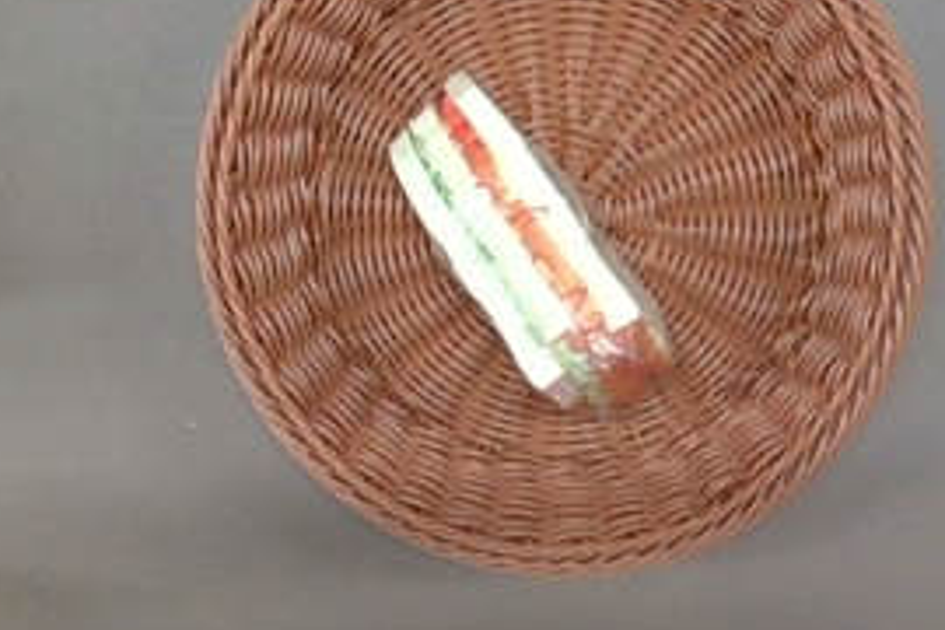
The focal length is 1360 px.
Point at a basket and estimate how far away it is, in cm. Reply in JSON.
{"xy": [351, 341], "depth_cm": 59.6}
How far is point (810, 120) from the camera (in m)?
0.567
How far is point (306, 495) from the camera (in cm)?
62.7
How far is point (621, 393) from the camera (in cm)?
51.7
